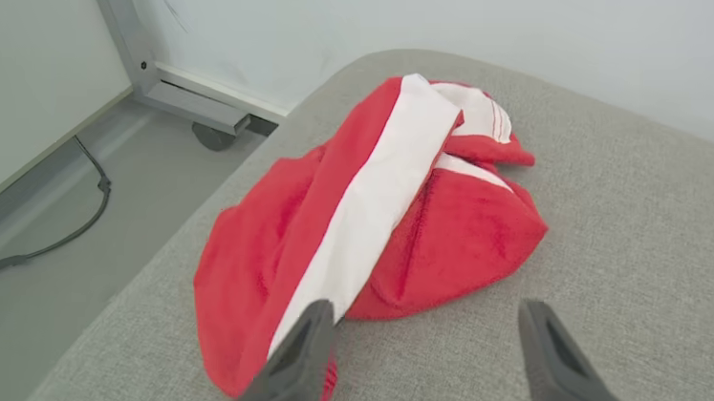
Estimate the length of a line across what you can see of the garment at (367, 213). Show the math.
Actual span ≈ 20.7 cm
Opposite edges: (194, 290), (521, 146)
Span in pixels = √((521 − 194)² + (290 − 146)²) = 357 px
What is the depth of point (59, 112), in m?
0.635
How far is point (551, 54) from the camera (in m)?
0.505
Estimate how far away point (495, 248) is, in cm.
23.4
